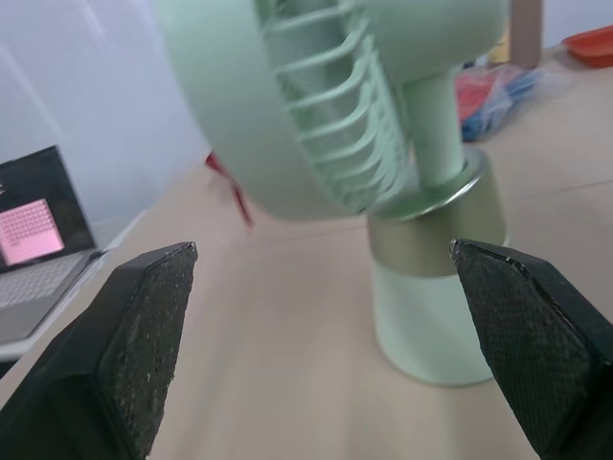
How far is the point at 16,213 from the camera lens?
73.7 cm

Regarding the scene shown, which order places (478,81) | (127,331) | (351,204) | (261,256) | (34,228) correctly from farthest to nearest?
1. (34,228)
2. (478,81)
3. (261,256)
4. (351,204)
5. (127,331)

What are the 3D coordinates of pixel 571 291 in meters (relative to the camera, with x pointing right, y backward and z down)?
(0.047, -0.067, 0.012)

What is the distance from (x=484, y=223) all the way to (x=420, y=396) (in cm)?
9.0

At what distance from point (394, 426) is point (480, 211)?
107 millimetres

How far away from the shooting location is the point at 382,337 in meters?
0.213

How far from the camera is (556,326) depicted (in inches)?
2.48

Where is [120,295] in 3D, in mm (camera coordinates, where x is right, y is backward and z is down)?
(-33, -67, 12)

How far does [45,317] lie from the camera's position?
0.574 meters

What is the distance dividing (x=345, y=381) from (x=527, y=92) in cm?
39.1

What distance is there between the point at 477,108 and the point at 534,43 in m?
0.198

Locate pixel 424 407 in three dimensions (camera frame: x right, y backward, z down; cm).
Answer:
(5.6, -18.0, 8.6)

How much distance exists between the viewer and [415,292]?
180 mm

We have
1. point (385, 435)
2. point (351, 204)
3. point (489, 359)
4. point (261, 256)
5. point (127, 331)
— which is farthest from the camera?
point (261, 256)

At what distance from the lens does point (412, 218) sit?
0.521 feet

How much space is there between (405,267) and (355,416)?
0.078 meters

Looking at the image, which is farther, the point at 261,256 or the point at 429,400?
the point at 261,256

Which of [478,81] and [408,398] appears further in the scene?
[478,81]

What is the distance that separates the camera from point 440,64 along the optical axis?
0.125m

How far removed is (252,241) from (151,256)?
0.268 m

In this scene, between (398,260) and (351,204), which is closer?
(351,204)

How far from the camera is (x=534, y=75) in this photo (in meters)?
0.429

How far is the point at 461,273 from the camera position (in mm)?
98
